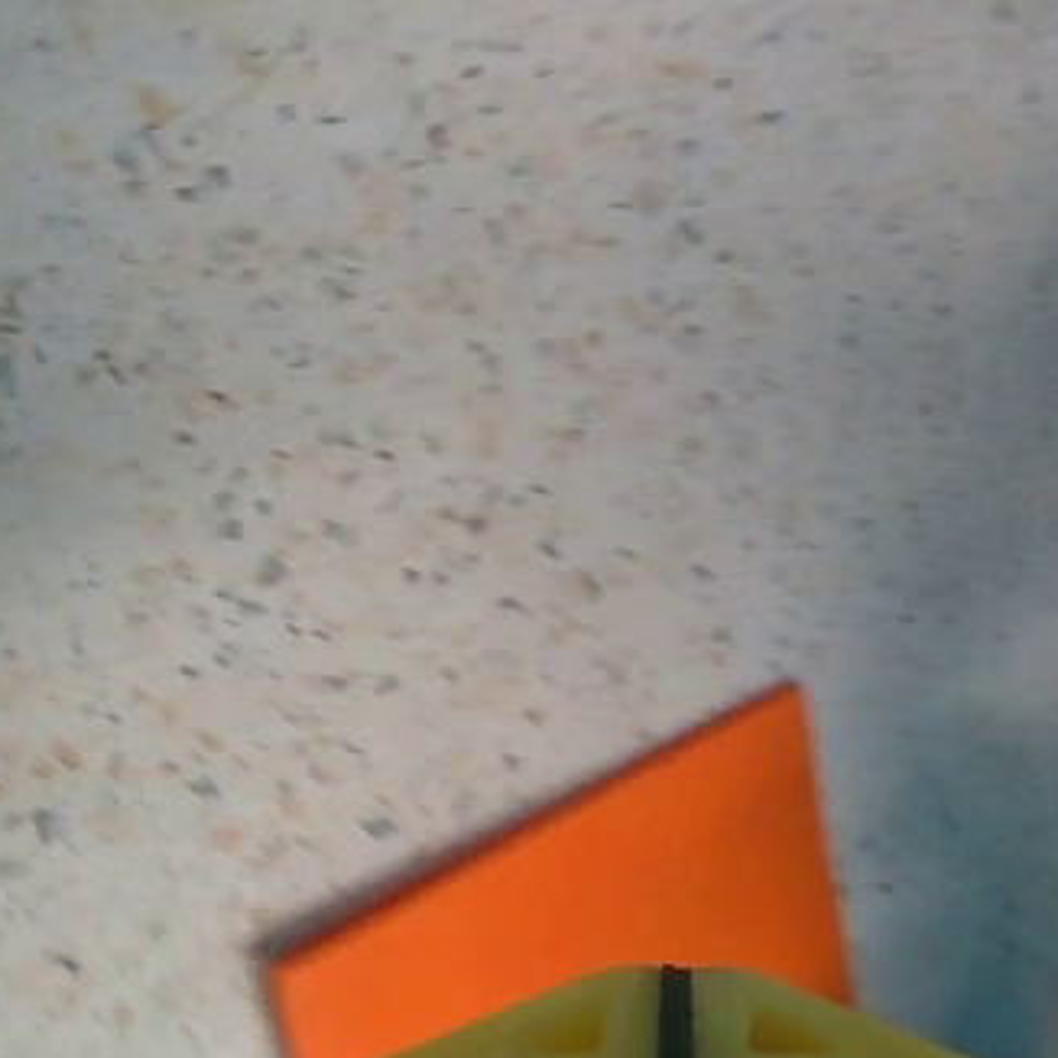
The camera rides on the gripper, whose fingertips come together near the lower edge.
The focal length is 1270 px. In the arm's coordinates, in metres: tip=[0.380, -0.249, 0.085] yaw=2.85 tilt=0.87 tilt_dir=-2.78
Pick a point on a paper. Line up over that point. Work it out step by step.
Paper: pixel (595, 890)
Where the gripper would land: (245, 867)
Gap right in the image ≈ 0.053 m
Gap up in the image ≈ -0.011 m
Image right, in the arm's axes = (cos(yaw), sin(yaw)) = (cos(2.85), sin(2.85)) = (-0.958, 0.287)
Image up, in the arm's axes = (-sin(yaw), cos(yaw)) = (-0.287, -0.958)
Move = gap right × image right + gap up × image up = 0.053 × (-0.958, 0.287) + (-0.011) × (-0.287, -0.958) = (-0.048, 0.026) m
New position = tip + move = (0.380, -0.249) + (-0.048, 0.026) = (0.332, -0.223) m
Distance to move = √((-0.048)² + 0.026²) = 0.055 m
Lined up before moving (within 0.02 m)? 0.055 ≥ 0.02, so no
